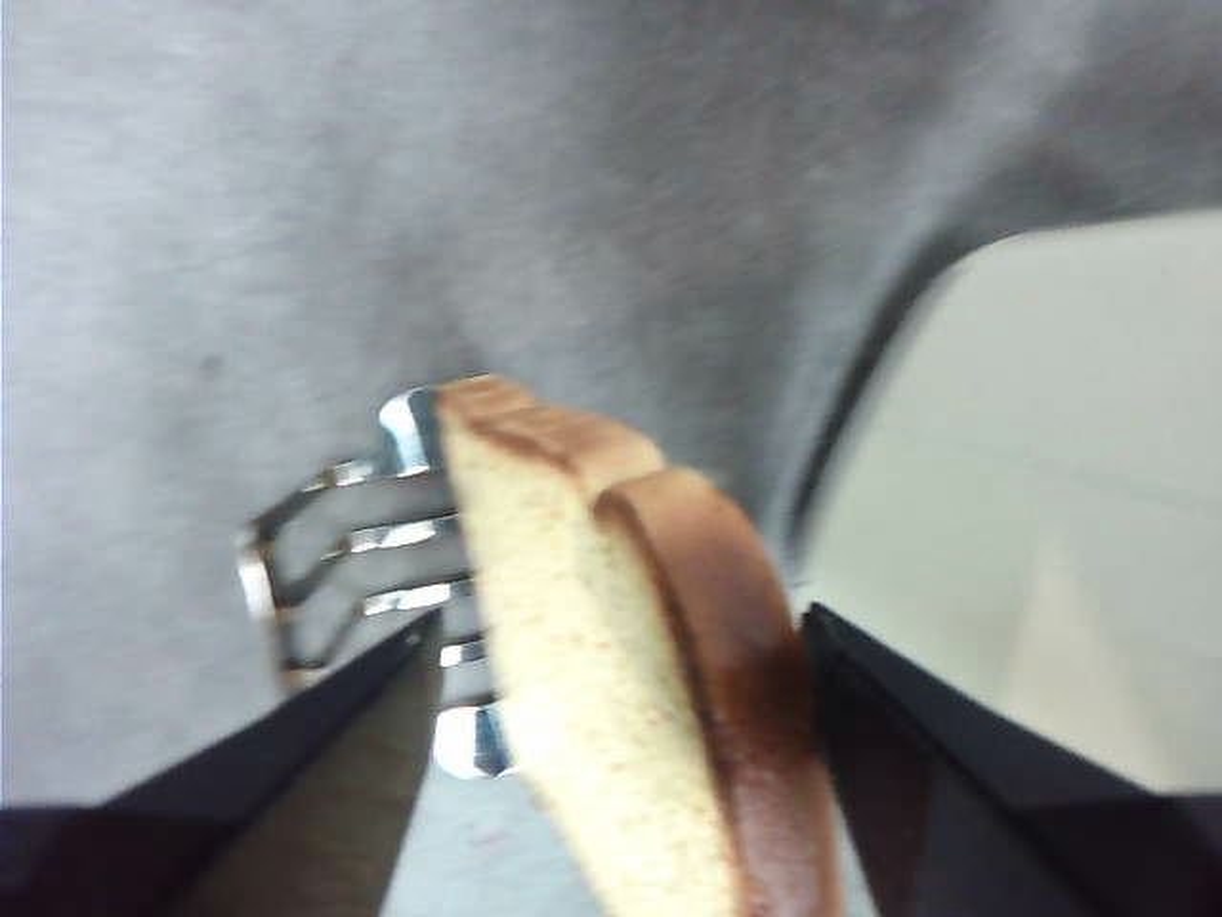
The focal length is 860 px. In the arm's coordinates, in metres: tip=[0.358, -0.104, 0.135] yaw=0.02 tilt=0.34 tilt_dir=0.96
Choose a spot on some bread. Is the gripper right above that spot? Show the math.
Bread: at (646, 650)
Going straight down, the gripper lands at: (624, 634)
Offset right in the image ≈ 0.000 m
Offset up in the image ≈ 0.003 m
Image right, in the arm's axes = (cos(yaw), sin(yaw)) = (cos(0.02), sin(0.02)) = (1.000, 0.020)
Image up, in the arm's axes = (-sin(yaw), cos(yaw)) = (-0.020, 1.000)
Move = offset right × image right + offset up × image up = 0.000 × (1.000, 0.020) + 0.003 × (-0.020, 1.000) = (0.000, 0.003) m
Goal = tip + move = (0.358, -0.104) + (0.000, 0.003) = (0.358, -0.101) m
Distance to move = √(0.000² + 0.003²) = 0.003 m
Lined up (within 0.02 m)? 0.003 < 0.02, so yes
